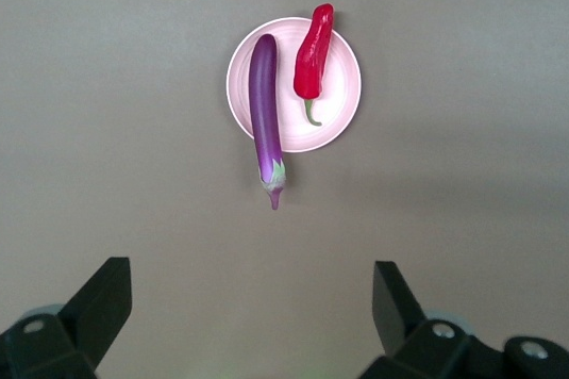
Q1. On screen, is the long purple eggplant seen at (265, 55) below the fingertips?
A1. no

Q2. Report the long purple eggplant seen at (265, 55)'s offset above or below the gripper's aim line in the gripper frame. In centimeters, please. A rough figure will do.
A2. up: 13

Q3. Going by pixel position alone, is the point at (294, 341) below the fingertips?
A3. yes

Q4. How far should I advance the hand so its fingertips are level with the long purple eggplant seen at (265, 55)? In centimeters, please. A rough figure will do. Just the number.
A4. 43

